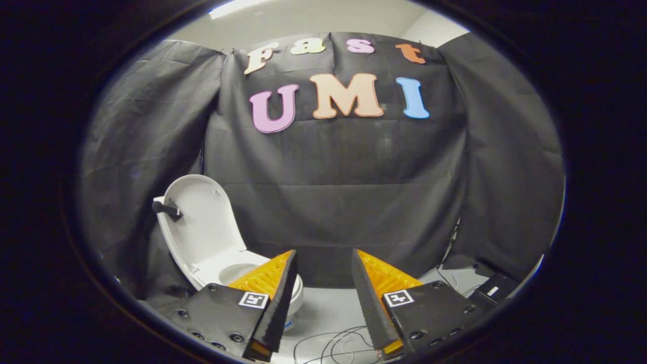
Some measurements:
estimated depth of pixel <398, 165>: 754 mm
camera depth of pixel <449, 240>: 774 mm
pixel <449, 240> / pixel <332, 234> distance: 738 mm
pixel <312, 296> ↔ pixel <299, 79> distance: 1390 mm
measured distance pixel <398, 165> to pixel <221, 123>: 1068 mm
